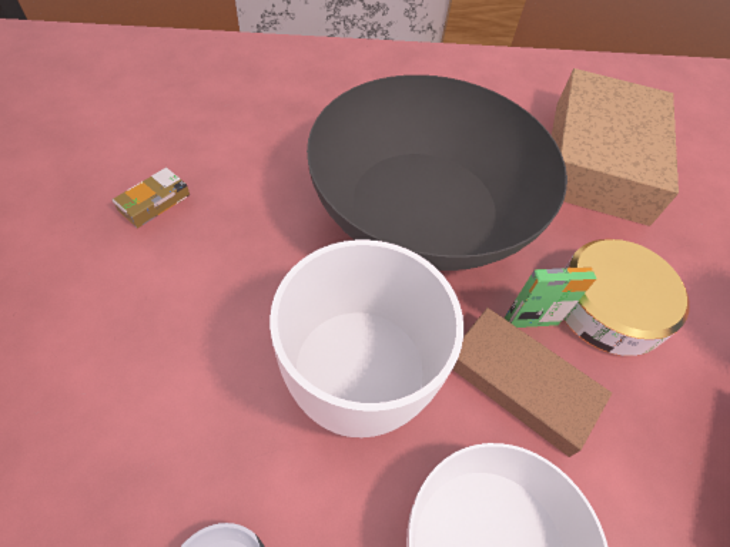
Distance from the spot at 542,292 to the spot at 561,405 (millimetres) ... 72 mm
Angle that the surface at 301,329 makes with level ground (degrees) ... 79 degrees
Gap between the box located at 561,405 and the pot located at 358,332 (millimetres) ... 12 mm
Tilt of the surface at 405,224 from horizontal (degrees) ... 0 degrees
